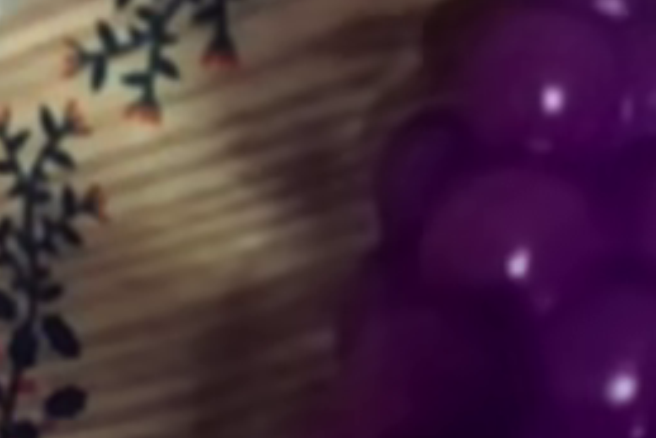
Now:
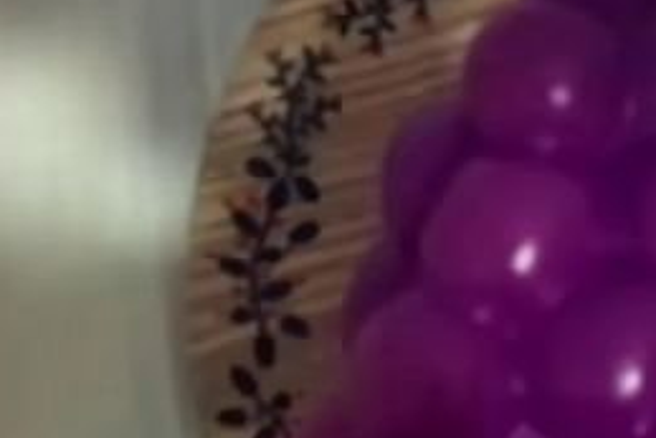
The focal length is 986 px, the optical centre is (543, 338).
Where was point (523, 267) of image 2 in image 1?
moved
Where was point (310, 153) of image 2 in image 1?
[60, 281]
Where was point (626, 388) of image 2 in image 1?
moved
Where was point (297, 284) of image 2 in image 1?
out of view
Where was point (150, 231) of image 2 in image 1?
out of view
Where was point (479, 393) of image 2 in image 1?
moved
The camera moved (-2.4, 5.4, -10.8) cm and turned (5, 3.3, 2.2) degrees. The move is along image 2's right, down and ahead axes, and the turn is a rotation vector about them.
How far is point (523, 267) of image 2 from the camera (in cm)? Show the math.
In image 1: it moved, so can't triangulate
Depth ≈ 9.5 cm
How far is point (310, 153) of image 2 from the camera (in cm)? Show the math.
In image 1: (60, 281)
Lens distortion: too large to triangulate
Depth ≈ 24.5 cm
